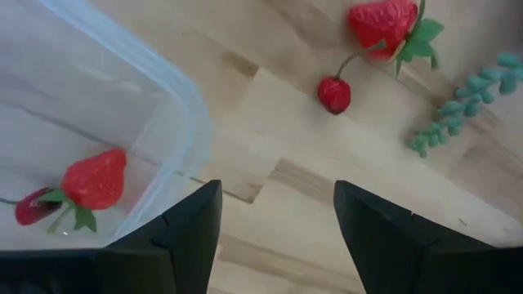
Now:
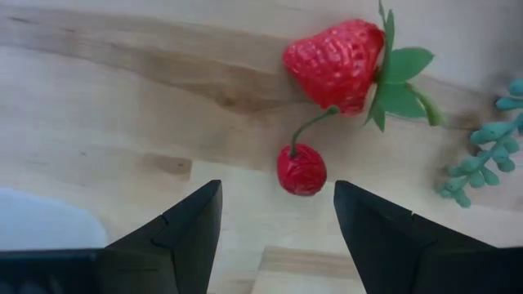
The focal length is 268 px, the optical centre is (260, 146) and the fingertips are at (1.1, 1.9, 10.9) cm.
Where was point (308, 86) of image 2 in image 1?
[365, 30]
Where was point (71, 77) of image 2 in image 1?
out of view
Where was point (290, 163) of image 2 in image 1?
[333, 83]
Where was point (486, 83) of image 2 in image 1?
[460, 70]
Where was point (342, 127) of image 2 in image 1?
[364, 78]
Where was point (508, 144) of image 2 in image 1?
[458, 117]
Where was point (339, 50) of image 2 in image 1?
[396, 9]
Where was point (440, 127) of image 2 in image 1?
[421, 97]
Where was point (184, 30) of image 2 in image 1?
out of view
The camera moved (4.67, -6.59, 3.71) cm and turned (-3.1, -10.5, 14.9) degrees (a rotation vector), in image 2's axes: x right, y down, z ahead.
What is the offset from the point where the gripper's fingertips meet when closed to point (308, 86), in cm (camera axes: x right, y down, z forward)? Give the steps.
In image 1: (365, 30)
Lens distortion: small
Corrected for the turn = (365, 30) rotated by (3.1, 10.5, -14.9) degrees = (389, -31)
Disparity in y = -31 - 86 = -117 px
Pixels from centre = -31 - 146 = -177 px
Depth = (focal length × move down - pixels from centre × move ahead) / disparity = (268 × (-6.59) - (-177) × 3.71) / (-117) = (-1766.12 - (-656.67)) / (-117) = -1109.45 / (-117) = 9.5 cm
Right of the camera = (x - centre x) × depth / focal length = (308 - 260) × 9.5 / 268 = 1.7 cm
Down from the camera = (y - centre y) × depth / focal length = (86 - 146) × 9.5 / 268 = -2.1 cm
Offset = (right, down, depth) - fingertips = (1.7, -2.1, 9.5) - (1.1, 1.9, 10.9) = (0.6, -4.0, -1.4) cm
Is that point where the fingertips would close? no
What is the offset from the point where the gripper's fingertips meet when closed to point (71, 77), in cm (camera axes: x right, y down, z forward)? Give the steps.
In image 1: out of view, so can't triangulate
Depth by eye ≈ 10.6 cm
Right of the camera = (x - centre x) × depth / focal length = (71 - 260) × 10.6 / 268 = -7.5 cm
Down from the camera = (y - centre y) × depth / focal length = (77 - 146) × 10.6 / 268 = -2.7 cm
Offset = (right, down, depth) - fingertips = (-7.5, -2.7, 10.6) - (1.1, 1.9, 10.9) = (-8.6, -4.6, -0.3) cm
Is that point where the fingertips would close? no
